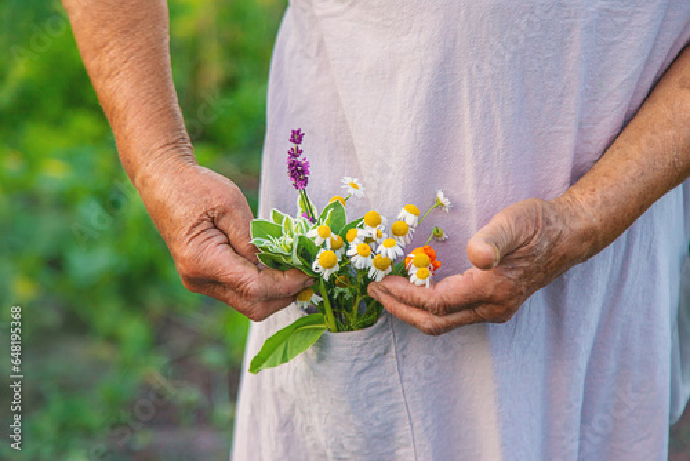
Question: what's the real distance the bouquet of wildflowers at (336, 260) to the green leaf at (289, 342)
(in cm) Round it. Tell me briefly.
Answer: From the bouquet of wildflowers at (336, 260) to the green leaf at (289, 342) it is 8 cm.

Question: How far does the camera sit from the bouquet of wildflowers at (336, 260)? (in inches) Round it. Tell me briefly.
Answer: From the lens, the bouquet of wildflowers at (336, 260) is about 28 in away.

